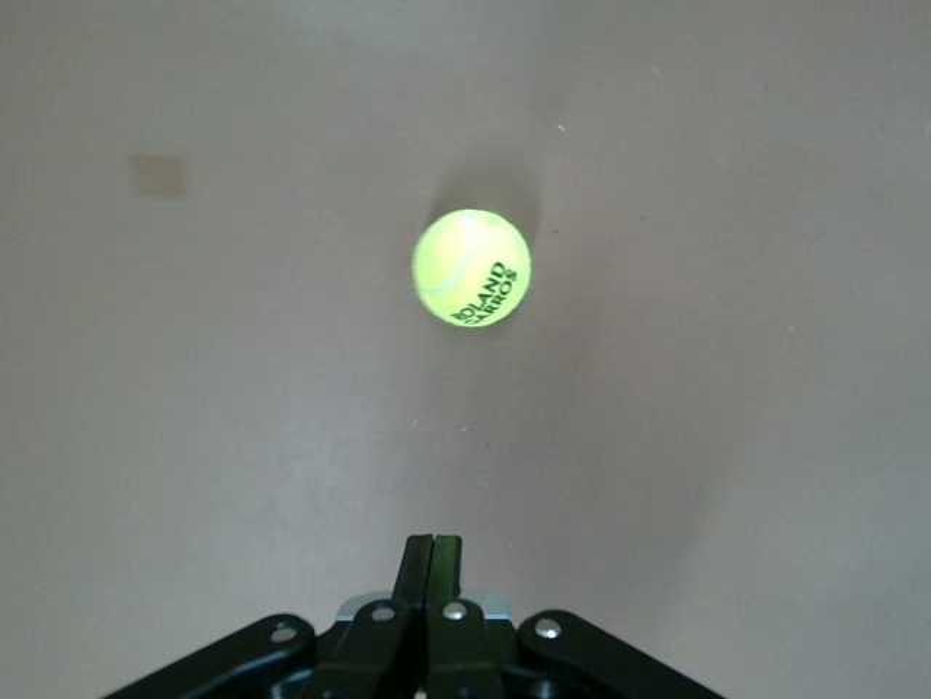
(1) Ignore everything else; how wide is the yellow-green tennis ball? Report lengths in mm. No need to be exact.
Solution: about 65 mm
